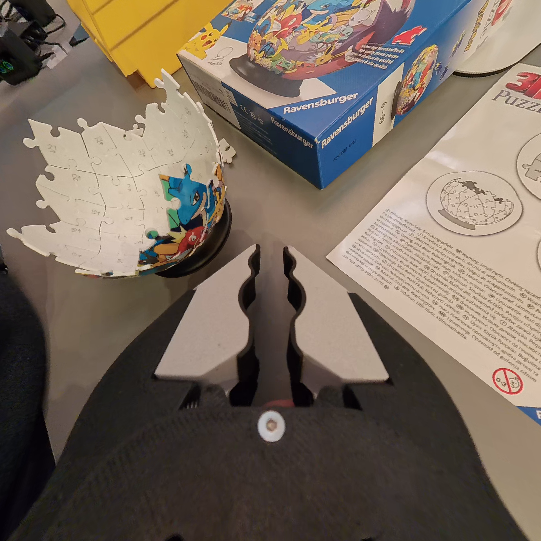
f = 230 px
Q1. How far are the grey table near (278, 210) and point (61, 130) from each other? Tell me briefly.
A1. Just about 162mm.

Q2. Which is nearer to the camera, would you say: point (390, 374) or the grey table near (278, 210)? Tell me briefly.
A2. Point (390, 374), by the look of it.

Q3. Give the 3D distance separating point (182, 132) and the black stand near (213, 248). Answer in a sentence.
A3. I'd say 91mm.

